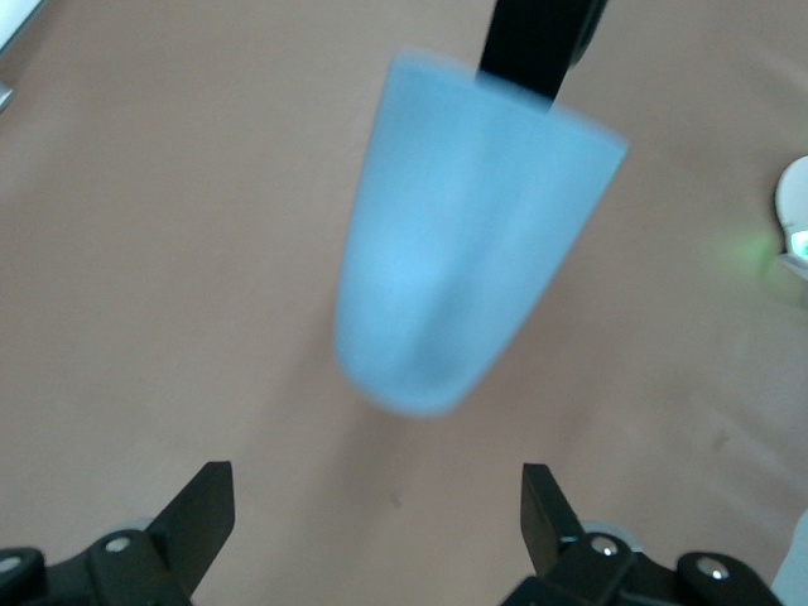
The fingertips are 444 millimetres off the table.
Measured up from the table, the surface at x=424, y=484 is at 0 millimetres.
